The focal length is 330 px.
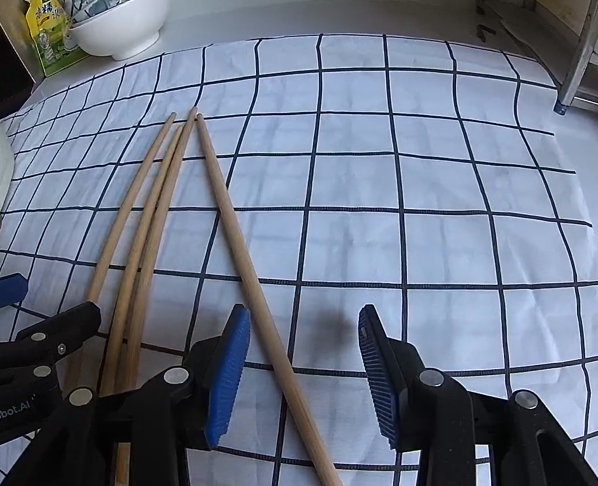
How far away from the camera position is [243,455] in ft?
0.360

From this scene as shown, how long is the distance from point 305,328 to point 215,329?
4.1 centimetres

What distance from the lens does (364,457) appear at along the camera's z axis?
0.341 ft

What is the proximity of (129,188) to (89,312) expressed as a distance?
0.085 m

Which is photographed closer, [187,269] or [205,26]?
[187,269]

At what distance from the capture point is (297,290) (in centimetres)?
14.3

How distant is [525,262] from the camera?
13.1cm

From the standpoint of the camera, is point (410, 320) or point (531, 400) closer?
point (531, 400)

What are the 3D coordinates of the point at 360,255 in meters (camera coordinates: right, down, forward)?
(0.028, 0.006, 0.147)

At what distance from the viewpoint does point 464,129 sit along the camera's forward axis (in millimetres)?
179

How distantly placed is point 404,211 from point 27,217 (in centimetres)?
27.6

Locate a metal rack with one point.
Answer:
(582,24)

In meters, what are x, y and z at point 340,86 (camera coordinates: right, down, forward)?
(0.029, -0.108, 0.205)

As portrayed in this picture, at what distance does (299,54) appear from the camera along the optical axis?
8.10 inches

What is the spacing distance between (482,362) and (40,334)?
0.609 ft

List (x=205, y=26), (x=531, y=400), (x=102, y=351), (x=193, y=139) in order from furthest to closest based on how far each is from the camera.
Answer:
1. (x=205, y=26)
2. (x=193, y=139)
3. (x=102, y=351)
4. (x=531, y=400)

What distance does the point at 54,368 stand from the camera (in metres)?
0.088

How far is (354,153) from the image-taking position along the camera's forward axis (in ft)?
0.582
